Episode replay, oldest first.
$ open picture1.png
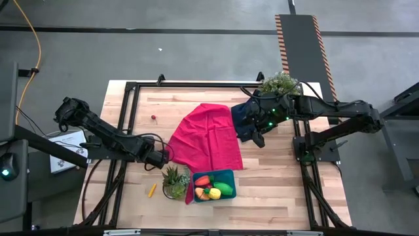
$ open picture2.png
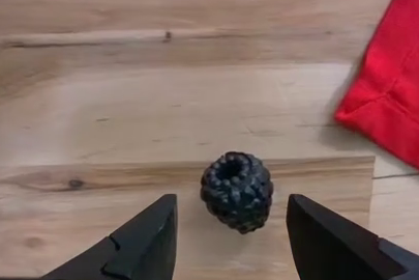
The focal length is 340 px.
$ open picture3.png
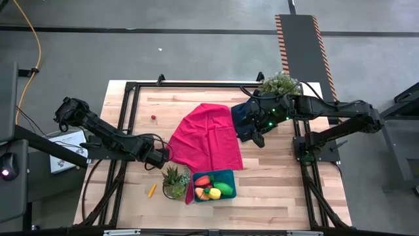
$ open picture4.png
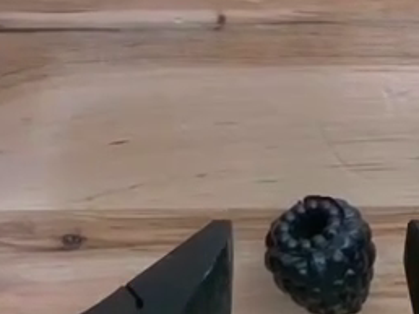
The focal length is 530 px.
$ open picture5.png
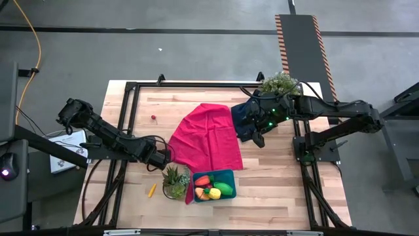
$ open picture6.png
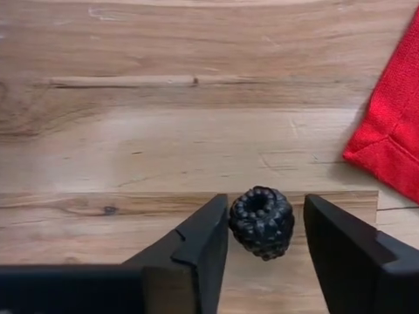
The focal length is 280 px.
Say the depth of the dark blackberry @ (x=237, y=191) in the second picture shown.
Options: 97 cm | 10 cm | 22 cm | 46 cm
10 cm
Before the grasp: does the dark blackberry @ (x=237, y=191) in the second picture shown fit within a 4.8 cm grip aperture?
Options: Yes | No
Yes
